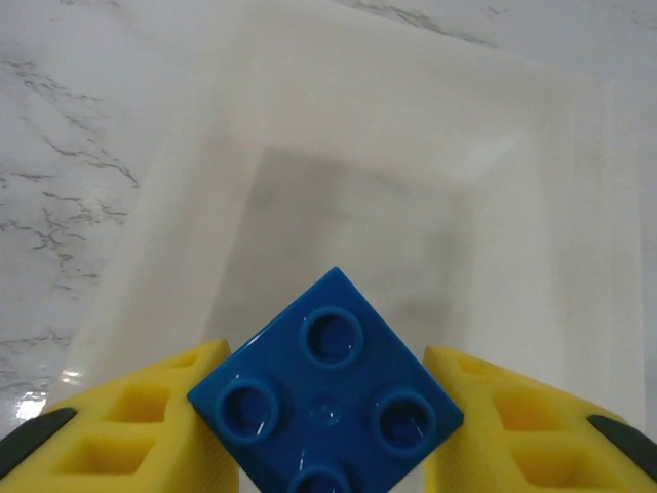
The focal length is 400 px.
- the translucent white bin at <195, 175> z-depth: 4 inches
- closer: the spot at <258, 14> or the spot at <340, 431>: The spot at <340, 431>
- range the spot at <589, 68> to the blue four-stud brick at <326, 390>: 10 inches
- point-to-point distance the translucent white bin at <195, 175>–the spot at <356, 247>: 4 inches
- the spot at <506, 192> depth (from camera): 6 inches
- the spot at <589, 68> depth (from camera): 9 inches
- the spot at <284, 212> / the spot at <258, 14> distance: 3 inches
- range the spot at <340, 431> to the spot at <506, 192>: 5 inches
